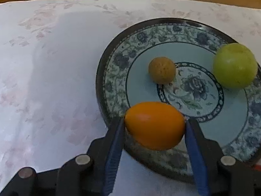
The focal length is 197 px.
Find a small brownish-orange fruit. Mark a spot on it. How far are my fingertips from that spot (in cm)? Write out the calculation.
Where the fingertips would meet: pixel (152, 122), depth ≈ 13.1 cm
Small brownish-orange fruit: pixel (161, 70), depth ≈ 16.6 cm
Ahead = object depth - fingertip depth = 16.6 - 13.1 = 3.5 cm
Right of the fingertips ≈ 0.7 cm
Down from the fingertips ≈ -3.6 cm
Total distance = √(ahead² + right² + down²) = √(3.5² + 0.7² + (-3.6)²) = 5.1 cm
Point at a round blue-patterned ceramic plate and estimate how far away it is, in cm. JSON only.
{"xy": [244, 132], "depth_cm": 16.0}
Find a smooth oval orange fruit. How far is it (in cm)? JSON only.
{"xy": [154, 125], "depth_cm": 10.9}
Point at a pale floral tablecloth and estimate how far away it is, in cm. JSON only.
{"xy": [11, 97], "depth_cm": 14.4}
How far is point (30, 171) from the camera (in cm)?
6.4
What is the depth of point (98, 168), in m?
0.074
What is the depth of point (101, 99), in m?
0.143
